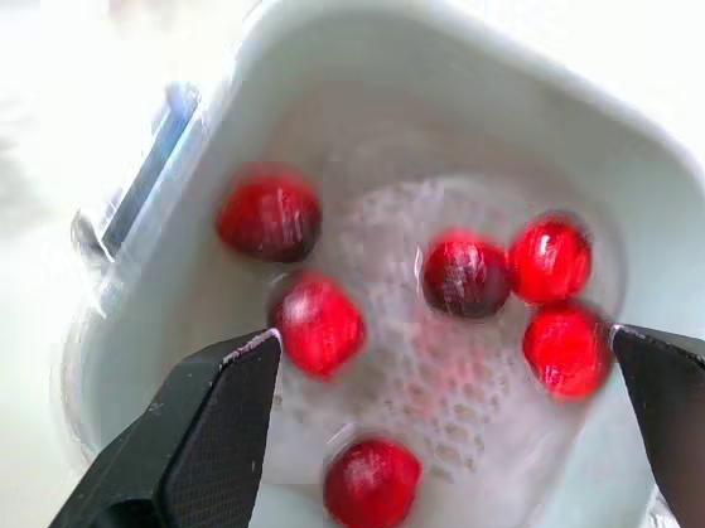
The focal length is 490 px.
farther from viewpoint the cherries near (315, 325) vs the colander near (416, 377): the colander
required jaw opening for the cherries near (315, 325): 28 millimetres
